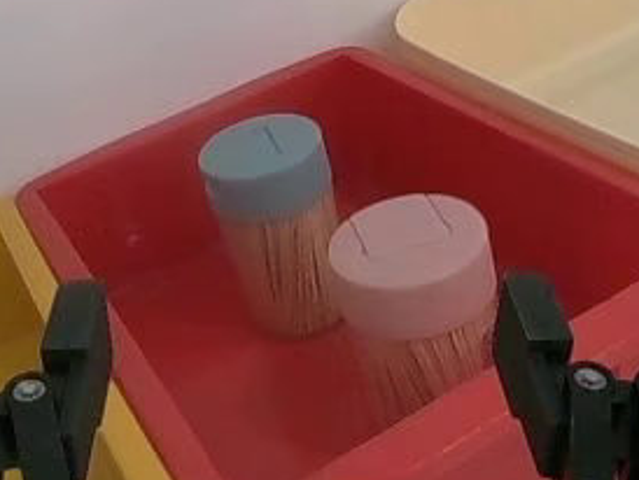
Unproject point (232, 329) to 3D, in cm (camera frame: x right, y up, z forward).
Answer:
(-4.0, -4.0, 41.8)

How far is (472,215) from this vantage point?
31.1 cm

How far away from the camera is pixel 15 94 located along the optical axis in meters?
0.410

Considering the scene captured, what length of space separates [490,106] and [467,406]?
176 mm

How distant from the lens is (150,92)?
445mm

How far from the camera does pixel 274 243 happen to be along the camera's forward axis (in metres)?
0.369

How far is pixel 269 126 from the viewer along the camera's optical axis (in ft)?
1.259

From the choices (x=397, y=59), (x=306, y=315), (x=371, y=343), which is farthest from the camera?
(x=397, y=59)

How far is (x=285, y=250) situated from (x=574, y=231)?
0.370ft

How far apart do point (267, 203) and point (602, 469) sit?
0.228 m

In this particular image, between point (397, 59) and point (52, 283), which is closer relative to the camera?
point (52, 283)

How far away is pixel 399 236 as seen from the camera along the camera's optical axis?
0.309m

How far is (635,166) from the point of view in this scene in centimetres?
33.6

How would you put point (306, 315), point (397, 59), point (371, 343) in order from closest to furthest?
point (371, 343) → point (306, 315) → point (397, 59)

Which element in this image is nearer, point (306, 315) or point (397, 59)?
point (306, 315)

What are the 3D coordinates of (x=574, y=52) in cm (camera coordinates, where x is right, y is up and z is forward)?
(15.3, 11.3, 55.4)

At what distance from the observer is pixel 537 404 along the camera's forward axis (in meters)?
0.160

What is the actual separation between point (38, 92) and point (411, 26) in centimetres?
19.9

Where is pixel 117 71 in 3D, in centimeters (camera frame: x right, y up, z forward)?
(-9.6, 8.1, 43.2)

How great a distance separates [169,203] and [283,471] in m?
0.164

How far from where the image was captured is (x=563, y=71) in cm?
54.9

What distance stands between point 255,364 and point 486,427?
0.159 m
